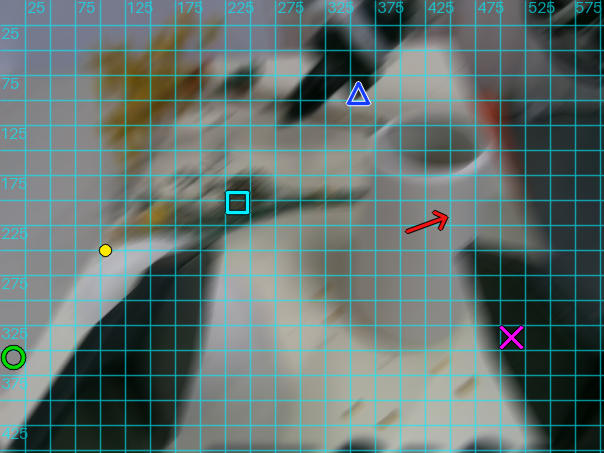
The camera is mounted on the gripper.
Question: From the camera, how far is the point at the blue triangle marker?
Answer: 14 inches

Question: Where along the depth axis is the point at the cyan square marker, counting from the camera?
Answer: 14 inches

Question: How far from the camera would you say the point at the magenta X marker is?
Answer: 3 inches

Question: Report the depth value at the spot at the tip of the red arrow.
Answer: 8 inches

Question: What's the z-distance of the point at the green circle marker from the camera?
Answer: 12 inches

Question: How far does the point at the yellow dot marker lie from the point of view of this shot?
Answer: 14 inches

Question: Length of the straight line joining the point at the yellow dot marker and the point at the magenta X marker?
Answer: 15 inches

